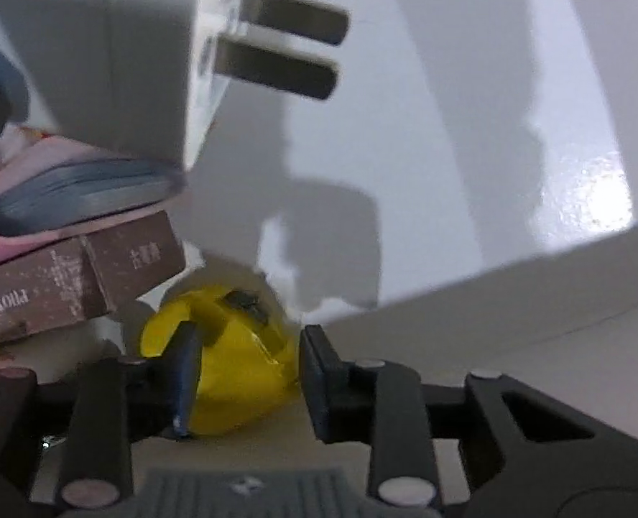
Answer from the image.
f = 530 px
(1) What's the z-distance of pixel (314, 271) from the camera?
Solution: 180 mm.
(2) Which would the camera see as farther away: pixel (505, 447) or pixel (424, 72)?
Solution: Pixel (424, 72).
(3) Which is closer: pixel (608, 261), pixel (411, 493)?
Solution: Pixel (411, 493).
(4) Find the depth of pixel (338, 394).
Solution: 99 mm.
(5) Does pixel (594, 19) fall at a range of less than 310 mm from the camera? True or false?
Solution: True.
